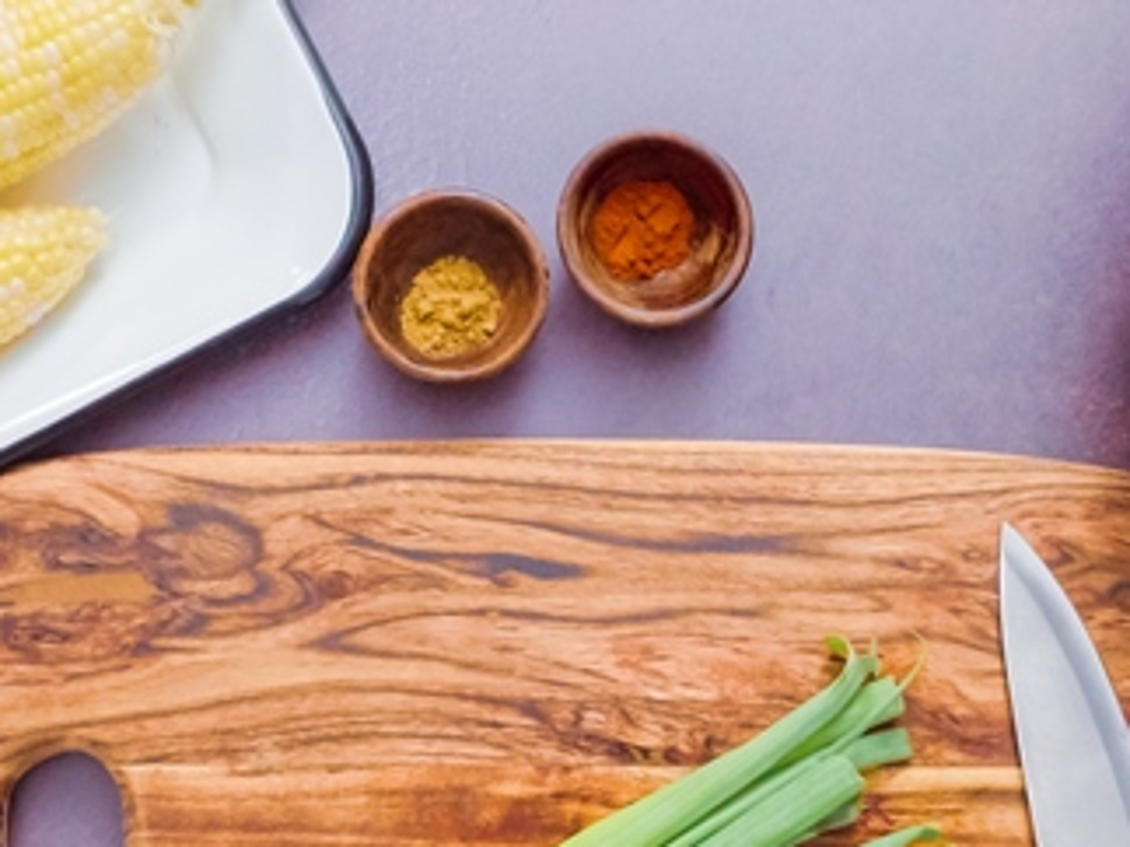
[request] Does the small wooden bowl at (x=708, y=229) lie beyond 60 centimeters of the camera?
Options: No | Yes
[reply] Yes
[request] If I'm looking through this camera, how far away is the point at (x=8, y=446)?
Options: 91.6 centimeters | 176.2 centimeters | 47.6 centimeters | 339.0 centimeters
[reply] 91.6 centimeters
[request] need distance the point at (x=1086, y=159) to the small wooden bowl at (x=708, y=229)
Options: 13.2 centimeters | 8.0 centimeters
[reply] 13.2 centimeters
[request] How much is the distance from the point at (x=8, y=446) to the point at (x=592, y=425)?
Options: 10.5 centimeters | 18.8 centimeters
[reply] 18.8 centimeters
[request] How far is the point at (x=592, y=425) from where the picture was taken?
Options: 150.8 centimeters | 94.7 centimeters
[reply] 94.7 centimeters
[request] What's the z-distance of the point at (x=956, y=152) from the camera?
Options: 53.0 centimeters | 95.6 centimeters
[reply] 95.6 centimeters
